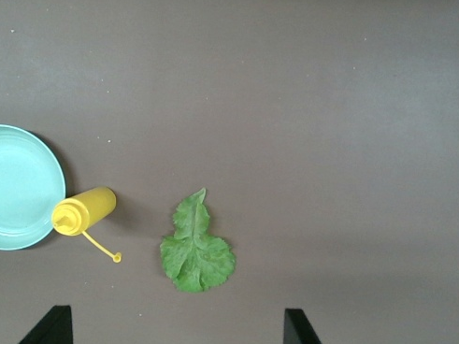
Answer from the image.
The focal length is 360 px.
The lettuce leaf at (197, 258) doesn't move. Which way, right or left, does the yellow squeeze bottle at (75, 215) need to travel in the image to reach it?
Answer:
right
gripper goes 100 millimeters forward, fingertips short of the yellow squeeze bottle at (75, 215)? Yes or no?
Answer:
Yes.
